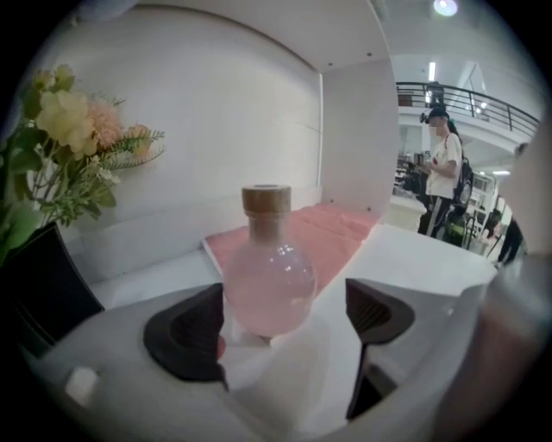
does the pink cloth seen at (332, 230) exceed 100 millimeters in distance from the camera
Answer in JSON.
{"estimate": true}

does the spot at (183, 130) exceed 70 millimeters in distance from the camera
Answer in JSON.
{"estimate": true}

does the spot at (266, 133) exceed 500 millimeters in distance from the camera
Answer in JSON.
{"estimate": false}

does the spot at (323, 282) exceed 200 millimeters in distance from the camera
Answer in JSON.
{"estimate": false}

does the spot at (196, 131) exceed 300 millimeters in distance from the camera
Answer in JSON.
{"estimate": false}

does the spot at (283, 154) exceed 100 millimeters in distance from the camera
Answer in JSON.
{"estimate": true}

